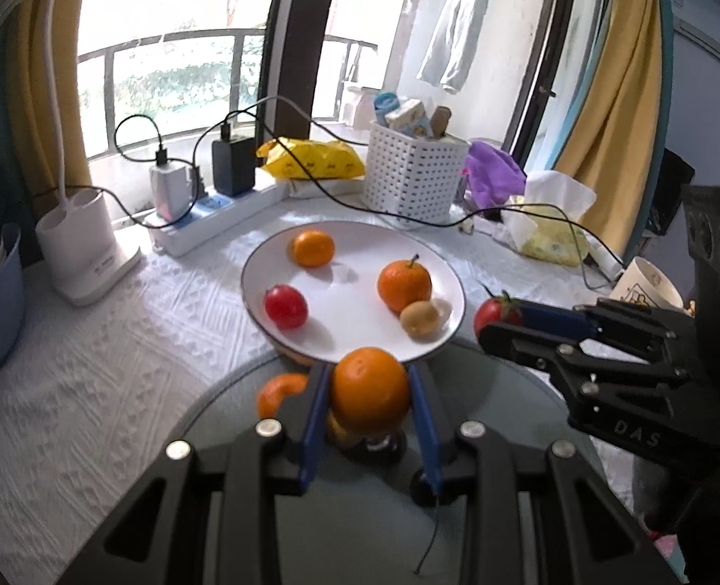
The camera sees the dark round mat at (350, 547) at a depth of 118 mm.
The white plate at (450, 278) lies at roughly 256 mm from the camera.
From the lens, the spot at (341, 460) is about 158 mm away.
When the spot at (586, 347) and the spot at (421, 519) are compared by camera distance, the farther is the spot at (586, 347).
Seen from the camera, the spot at (281, 211) lies at a depth of 361 mm.
The spot at (469, 465) is at a depth of 66 mm.
The spot at (521, 106) is at a depth of 767 mm.
